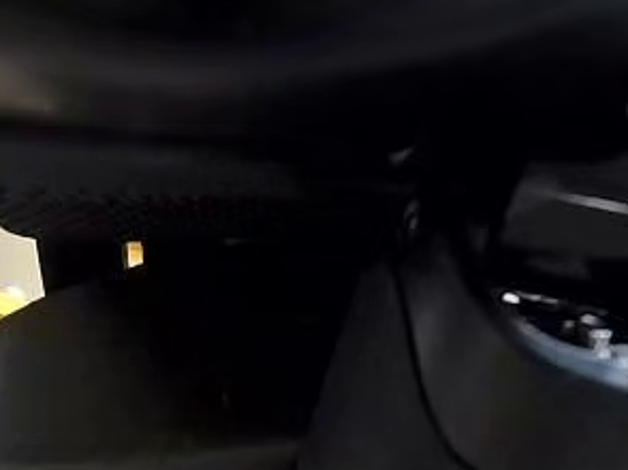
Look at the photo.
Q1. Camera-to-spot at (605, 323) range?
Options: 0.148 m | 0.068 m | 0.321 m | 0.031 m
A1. 0.068 m

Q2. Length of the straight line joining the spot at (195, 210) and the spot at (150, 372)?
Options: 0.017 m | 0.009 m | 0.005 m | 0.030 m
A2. 0.030 m

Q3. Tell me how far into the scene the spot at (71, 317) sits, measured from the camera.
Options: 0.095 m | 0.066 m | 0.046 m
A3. 0.095 m

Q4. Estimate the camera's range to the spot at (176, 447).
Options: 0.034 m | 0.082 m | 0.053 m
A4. 0.082 m

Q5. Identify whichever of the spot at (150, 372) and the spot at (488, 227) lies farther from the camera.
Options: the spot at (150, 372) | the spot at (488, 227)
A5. the spot at (150, 372)

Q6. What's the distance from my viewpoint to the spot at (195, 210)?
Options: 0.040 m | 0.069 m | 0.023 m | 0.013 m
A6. 0.069 m

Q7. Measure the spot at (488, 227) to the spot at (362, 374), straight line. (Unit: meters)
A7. 0.020 m.

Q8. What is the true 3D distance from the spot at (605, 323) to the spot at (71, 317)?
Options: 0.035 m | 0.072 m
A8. 0.072 m

